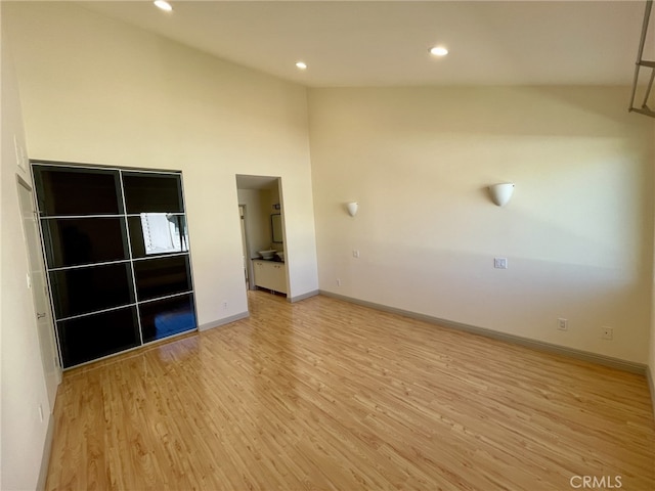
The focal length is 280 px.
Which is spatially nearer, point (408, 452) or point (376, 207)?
point (408, 452)

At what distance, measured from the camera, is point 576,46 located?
2.01m

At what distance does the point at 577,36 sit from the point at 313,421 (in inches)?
134

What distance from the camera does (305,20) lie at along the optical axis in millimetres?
2564

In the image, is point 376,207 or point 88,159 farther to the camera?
point 376,207

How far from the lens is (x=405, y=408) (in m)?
2.34

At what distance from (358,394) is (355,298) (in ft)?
8.69

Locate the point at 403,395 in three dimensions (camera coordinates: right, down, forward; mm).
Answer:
(693, 1363, 2508)

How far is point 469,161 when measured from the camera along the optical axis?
3.50 meters

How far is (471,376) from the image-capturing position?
275 cm

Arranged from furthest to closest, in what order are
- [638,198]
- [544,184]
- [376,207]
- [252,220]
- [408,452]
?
1. [252,220]
2. [376,207]
3. [544,184]
4. [638,198]
5. [408,452]

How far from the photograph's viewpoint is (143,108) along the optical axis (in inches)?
141

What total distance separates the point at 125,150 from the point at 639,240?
5597mm

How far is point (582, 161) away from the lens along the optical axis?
2756mm

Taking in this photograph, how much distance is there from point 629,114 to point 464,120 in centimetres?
147

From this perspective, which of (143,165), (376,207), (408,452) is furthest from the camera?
(376,207)

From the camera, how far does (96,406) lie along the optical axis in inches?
101

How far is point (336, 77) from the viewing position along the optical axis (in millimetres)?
4047

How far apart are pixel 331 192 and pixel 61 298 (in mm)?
4085

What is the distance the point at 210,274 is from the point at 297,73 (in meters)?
3.38

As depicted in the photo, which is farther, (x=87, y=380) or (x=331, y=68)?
(x=331, y=68)

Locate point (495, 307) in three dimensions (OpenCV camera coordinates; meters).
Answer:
(2.14, 0.79, 3.50)

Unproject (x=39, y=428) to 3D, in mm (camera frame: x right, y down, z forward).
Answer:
(-1996, 1266, 1911)
